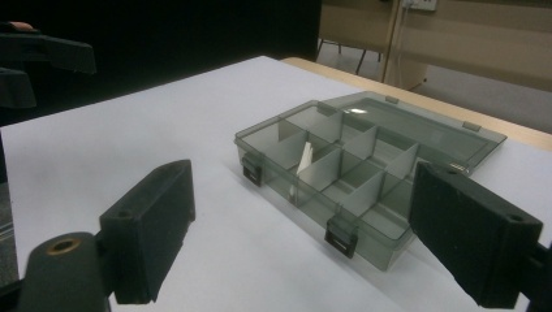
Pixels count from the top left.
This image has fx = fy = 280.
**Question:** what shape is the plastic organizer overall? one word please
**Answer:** rectangular

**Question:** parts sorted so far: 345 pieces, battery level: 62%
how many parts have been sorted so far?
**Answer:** 345 pieces

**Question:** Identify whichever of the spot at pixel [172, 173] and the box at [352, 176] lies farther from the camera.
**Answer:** the box at [352, 176]

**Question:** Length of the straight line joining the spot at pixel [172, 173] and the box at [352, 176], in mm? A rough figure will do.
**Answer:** 232mm

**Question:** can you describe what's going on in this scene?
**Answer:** a see-through grey plastic organizer with its lid open is sitting on a white-covered table. dark gripper fingers reach in from the left and right edges, and the background has a black area and some light wooden furniture.

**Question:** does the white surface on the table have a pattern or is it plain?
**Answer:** plain, no pattern

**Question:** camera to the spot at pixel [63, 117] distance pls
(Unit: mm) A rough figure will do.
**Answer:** 437mm

